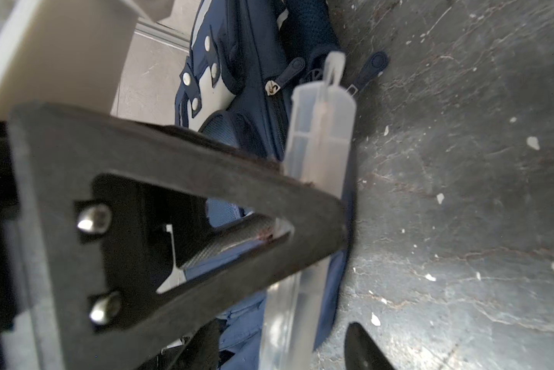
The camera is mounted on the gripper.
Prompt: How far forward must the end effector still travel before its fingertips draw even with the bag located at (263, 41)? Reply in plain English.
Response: The along-axis distance from the fingertips to the bag located at (263, 41) works out to 215 mm.

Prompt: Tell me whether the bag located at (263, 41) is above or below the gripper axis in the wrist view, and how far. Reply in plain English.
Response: Looking through the wrist camera, the vertical separation between the gripper's forward line and the bag located at (263, 41) is 91 mm up.

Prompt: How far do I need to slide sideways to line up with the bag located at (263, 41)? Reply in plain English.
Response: Laterally, the bag located at (263, 41) lies away from the gripper tips by 16 mm left.

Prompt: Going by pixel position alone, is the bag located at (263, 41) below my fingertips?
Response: No.

